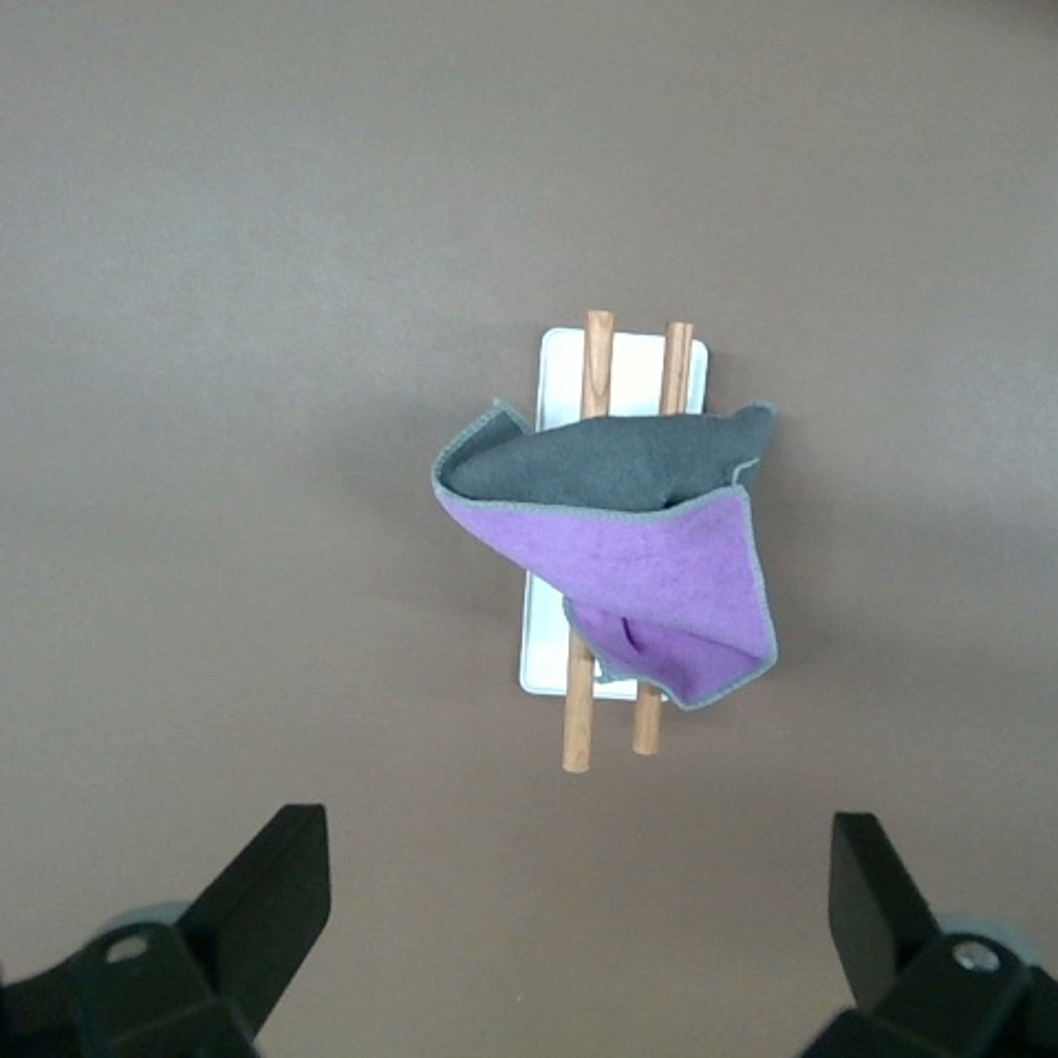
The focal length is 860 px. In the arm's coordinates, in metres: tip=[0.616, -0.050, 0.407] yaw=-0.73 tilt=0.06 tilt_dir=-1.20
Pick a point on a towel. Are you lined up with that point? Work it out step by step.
Towel: at (629, 532)
Going straight down, the gripper lands at: (587, 602)
Error right in the picture ~ 0.021 m
Error up in the picture ~ 0.038 m
Picture right, in the arm's axes = (cos(yaw), sin(yaw)) = (cos(-0.73), sin(-0.73)) = (0.745, -0.667)
Picture up, in the arm's axes = (-sin(yaw), cos(yaw)) = (0.667, 0.745)
Move = error right * picture right + error up * picture up = 0.021 * (0.745, -0.667) + 0.038 * (0.667, 0.745) = (0.041, 0.014) m
Target = tip + move = (0.616, -0.050) + (0.041, 0.014) = (0.657, -0.036) m
Length of the move = sqrt(0.041**2 + 0.014**2) = 0.043 m
Lined up (within 0.02 m)? 0.043 >= 0.02, so no
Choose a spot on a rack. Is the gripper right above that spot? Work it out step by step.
Rack: at (565, 375)
Going straight down, the gripper lands at: (587, 602)
Error right in the picture ~ -0.012 m
Error up in the picture ~ 0.122 m
Picture right, in the arm's axes = (cos(yaw), sin(yaw)) = (cos(-0.73), sin(-0.73)) = (0.745, -0.667)
Picture up, in the arm's axes = (-sin(yaw), cos(yaw)) = (0.667, 0.745)
Move = error right * picture right + error up * picture up = -0.012 * (0.745, -0.667) + 0.122 * (0.667, 0.745) = (0.072, 0.099) m
Target = tip + move = (0.616, -0.050) + (0.072, 0.099) = (0.688, 0.049) m
Length of the move = sqrt(0.072**2 + 0.099**2) = 0.122 m
Lined up (within 0.02 m)? 0.122 >= 0.02, so no
